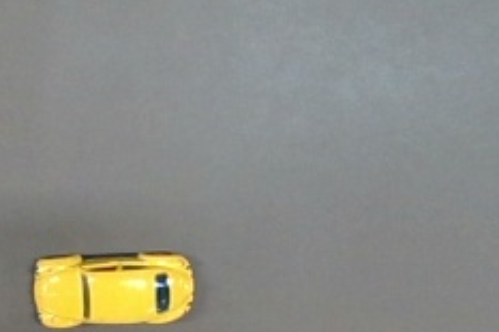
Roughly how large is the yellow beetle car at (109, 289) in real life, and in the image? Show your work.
Actual size ≈ 10.1 cm
Endpoints: (34, 292), (193, 287)
Size in pixels = √((193 − 34)² + (292 − 287)²) = 159 px
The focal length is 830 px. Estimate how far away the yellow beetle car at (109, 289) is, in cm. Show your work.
Distance = focal length × actual size / size in pixels = 830 × 10.1 / 159 = 52.7 cm
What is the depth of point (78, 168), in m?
0.557
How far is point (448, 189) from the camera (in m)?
0.554
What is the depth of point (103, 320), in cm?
52.9
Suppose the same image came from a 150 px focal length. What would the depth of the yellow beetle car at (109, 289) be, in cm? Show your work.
Distance = focal length × actual size / size in pixels = 150 × 10.1 / 159 = 9.5 cm
